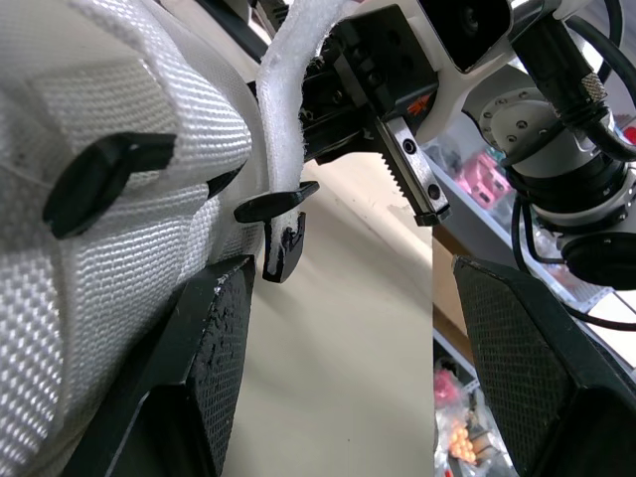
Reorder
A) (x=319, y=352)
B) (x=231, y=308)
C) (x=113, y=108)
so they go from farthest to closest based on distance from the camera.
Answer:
1. (x=319, y=352)
2. (x=231, y=308)
3. (x=113, y=108)

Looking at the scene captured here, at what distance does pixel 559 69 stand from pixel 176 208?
11.2 cm

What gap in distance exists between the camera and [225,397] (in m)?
0.073

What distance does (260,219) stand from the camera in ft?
0.311

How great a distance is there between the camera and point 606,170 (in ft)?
0.761

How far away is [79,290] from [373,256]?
0.690ft

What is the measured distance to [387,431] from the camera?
5.55 inches

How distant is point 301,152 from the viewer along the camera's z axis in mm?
111

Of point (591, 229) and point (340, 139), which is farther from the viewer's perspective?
point (591, 229)

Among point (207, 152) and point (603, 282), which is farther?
point (603, 282)

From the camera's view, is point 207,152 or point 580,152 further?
point 580,152

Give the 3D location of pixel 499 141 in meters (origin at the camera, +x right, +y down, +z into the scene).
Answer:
(0.111, -0.060, 0.239)

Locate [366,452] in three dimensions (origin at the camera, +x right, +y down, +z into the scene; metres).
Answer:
(0.015, 0.069, 0.126)

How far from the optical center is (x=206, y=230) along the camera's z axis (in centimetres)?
8.1

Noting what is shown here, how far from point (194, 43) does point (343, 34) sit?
0.203ft

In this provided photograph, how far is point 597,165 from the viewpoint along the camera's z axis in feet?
0.754

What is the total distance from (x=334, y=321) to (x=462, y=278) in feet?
0.265

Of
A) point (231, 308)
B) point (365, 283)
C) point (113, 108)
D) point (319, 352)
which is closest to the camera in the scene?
point (113, 108)

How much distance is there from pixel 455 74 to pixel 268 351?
119 millimetres

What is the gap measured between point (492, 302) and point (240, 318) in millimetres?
56

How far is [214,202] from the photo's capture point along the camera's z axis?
0.081 metres

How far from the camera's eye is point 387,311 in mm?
212

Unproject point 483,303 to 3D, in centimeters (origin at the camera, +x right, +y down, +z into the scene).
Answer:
(3.5, 1.4, 8.3)
